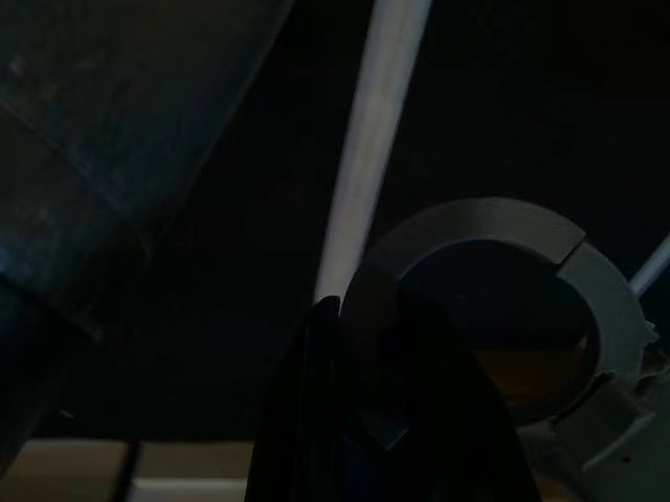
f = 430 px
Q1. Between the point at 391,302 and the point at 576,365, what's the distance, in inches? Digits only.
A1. 1.9

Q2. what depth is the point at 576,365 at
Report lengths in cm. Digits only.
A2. 10.3

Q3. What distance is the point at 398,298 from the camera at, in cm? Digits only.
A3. 9.9

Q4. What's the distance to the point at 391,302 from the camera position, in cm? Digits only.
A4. 9.8

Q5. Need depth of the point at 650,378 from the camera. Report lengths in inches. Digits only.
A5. 3.9

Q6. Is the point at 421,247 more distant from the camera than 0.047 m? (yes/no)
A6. yes

